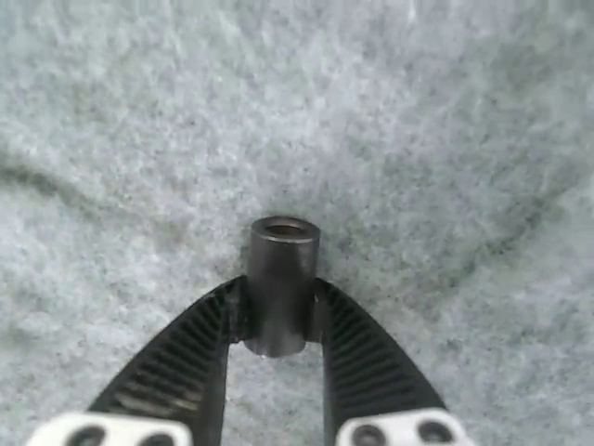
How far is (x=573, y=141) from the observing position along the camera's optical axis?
0.371 feet

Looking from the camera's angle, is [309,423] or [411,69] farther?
[309,423]

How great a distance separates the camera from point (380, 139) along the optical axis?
0.114m

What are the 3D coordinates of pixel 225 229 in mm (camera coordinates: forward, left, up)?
(123, 20, -3)

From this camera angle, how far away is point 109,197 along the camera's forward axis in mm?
120

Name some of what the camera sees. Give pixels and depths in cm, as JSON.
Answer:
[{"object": "dark sleeve", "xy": [281, 269], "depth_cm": 10.9}]

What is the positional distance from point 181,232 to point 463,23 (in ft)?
0.305

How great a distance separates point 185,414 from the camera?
7.8cm

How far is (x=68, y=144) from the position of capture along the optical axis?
115 mm

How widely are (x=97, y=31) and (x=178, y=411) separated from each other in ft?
0.298

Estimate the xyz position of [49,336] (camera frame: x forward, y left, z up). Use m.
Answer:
(0.135, 0.078, -0.038)

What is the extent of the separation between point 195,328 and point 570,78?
0.113 metres

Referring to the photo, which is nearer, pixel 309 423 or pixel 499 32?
pixel 499 32

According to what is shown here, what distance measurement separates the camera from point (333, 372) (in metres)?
0.091

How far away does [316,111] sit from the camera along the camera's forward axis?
111 mm

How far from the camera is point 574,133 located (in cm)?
11.2

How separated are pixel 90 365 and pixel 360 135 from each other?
11.4 cm
